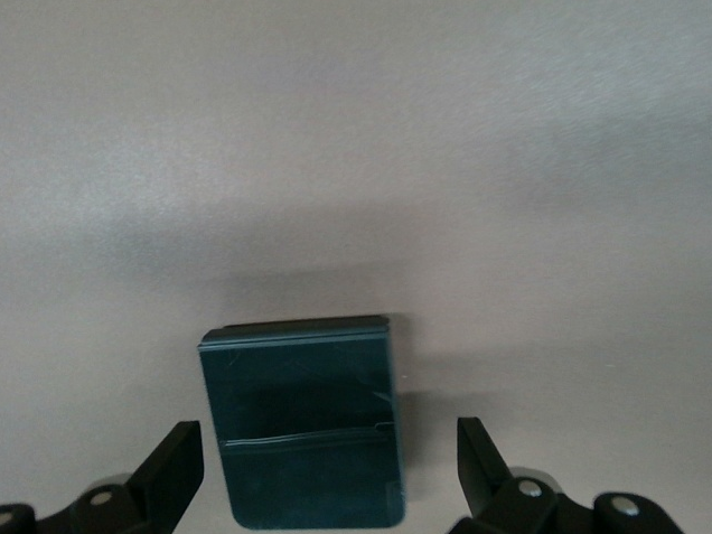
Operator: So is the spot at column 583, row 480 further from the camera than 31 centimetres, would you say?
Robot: No
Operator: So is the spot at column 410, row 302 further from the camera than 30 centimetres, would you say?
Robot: No
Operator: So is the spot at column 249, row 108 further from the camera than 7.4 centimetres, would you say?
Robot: Yes
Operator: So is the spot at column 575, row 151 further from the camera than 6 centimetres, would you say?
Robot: Yes
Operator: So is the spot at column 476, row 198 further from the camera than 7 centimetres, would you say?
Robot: Yes
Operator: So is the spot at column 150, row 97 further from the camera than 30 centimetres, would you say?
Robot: No
